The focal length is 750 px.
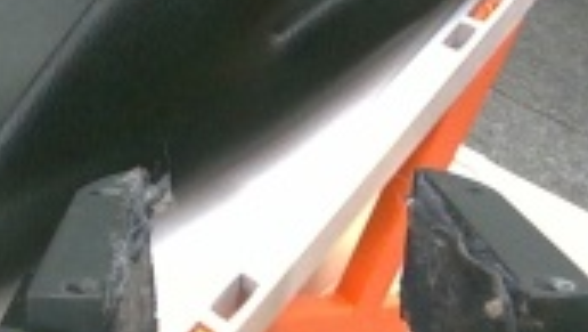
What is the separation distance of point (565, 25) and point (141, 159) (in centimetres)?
140.5

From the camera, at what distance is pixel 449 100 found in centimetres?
18.0

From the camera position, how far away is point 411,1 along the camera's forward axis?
0.173m

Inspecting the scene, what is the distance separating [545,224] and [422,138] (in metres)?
0.200

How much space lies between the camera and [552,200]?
1.179ft

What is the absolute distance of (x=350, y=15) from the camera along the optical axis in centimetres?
16.1

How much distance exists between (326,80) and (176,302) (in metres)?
0.059

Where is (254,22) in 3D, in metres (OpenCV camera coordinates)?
(-0.008, -0.028, 0.145)

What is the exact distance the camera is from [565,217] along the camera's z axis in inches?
13.88

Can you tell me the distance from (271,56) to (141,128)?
31mm

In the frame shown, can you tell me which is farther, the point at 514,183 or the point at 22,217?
the point at 514,183

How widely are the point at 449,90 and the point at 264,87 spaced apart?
4.7cm

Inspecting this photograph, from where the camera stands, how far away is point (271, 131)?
0.155m

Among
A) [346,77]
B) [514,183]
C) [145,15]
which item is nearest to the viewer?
[145,15]

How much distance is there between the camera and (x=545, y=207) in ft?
1.169

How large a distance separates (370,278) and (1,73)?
0.104m

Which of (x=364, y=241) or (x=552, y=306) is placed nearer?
(x=552, y=306)

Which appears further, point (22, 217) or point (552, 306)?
point (22, 217)

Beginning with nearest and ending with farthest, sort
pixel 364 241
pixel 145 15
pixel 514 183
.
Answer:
pixel 145 15
pixel 364 241
pixel 514 183

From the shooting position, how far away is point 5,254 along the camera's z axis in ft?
0.432

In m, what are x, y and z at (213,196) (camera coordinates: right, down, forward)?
(-0.016, 0.006, 0.147)

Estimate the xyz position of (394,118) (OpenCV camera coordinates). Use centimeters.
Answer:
(2.0, -1.0, 15.8)

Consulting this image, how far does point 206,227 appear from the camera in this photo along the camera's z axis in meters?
0.142
